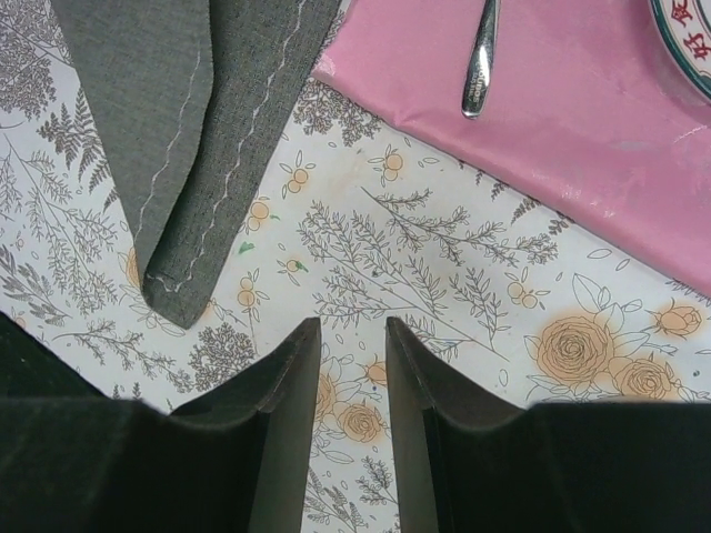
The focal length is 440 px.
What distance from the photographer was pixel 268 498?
0.066m

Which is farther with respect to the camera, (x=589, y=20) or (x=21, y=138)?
(x=21, y=138)

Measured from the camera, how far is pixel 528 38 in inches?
9.21

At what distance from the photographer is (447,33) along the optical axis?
0.792 ft

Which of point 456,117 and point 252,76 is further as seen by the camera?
point 252,76

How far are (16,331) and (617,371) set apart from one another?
448 mm

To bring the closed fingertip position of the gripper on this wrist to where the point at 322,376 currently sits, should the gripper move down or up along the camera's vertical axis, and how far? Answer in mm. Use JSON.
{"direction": "down", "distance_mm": 52}

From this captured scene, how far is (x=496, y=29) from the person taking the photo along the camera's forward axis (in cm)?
23.5

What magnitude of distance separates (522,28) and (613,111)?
0.217ft

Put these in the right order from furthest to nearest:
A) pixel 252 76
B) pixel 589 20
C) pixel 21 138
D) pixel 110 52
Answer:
pixel 21 138, pixel 110 52, pixel 252 76, pixel 589 20

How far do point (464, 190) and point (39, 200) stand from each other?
0.319 metres

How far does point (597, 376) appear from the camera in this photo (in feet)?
0.826

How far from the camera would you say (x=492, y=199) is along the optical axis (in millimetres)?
254

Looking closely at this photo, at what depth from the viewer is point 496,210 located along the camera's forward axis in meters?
0.254

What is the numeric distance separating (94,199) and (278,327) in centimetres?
17.0

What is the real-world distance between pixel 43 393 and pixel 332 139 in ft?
1.053

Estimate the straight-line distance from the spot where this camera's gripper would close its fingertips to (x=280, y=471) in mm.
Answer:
77

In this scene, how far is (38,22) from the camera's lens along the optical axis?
12.39 inches

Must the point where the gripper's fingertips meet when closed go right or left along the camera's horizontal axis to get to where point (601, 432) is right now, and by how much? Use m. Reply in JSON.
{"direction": "right", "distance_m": 0.020}

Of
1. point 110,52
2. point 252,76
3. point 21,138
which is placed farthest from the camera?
point 21,138

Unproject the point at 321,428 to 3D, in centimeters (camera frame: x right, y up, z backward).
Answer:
(-2.4, -10.8, -29.9)

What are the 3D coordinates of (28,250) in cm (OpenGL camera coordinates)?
(-26.1, 1.7, -34.4)

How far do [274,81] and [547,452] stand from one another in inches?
11.25

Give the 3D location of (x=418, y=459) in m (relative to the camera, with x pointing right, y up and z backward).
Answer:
(0.010, -0.031, -0.072)

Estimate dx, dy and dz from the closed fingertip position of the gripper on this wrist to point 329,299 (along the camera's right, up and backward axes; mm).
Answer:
(-16, 1, -137)

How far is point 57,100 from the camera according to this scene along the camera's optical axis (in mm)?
319

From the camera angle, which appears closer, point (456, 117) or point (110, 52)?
point (456, 117)
